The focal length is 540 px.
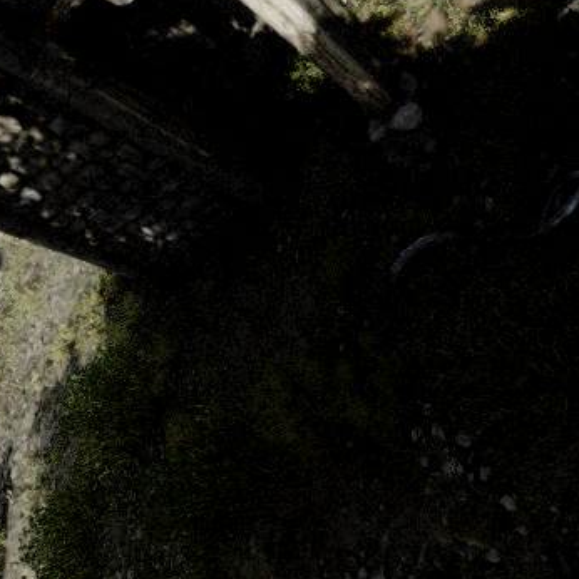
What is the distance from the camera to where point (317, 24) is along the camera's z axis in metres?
3.83

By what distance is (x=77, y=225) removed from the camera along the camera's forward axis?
7.72 m

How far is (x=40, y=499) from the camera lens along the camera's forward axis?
1041cm

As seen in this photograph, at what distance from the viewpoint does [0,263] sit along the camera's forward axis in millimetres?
17407

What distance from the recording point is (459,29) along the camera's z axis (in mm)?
5161

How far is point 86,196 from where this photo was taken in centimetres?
733

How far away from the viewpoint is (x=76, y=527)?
841 centimetres

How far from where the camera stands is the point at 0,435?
13109mm

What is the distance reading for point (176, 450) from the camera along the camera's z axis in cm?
720
